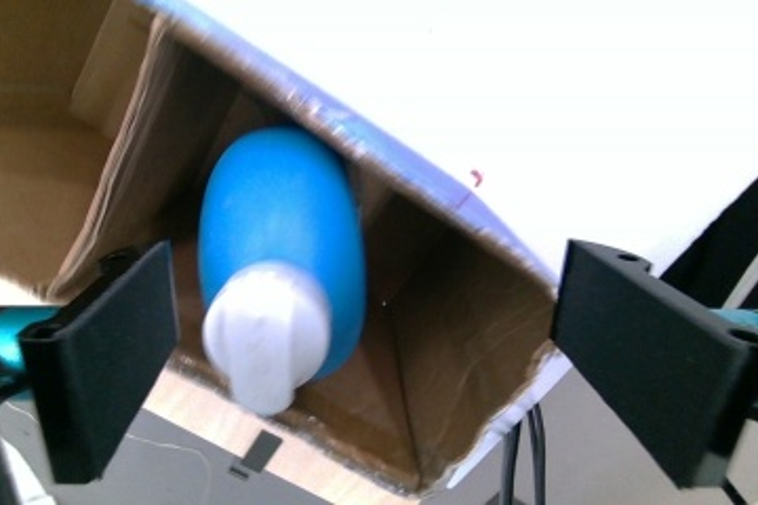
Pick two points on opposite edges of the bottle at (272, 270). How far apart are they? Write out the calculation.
Real size: about 5.1 cm
Opposite edges: (201, 274), (363, 265)
Size in the image = sqrt((363 - 201)^2 + (274 - 265)^2) = 162 px
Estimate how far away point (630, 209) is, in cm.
29.5
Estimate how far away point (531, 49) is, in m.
0.27
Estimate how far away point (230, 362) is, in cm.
11.4
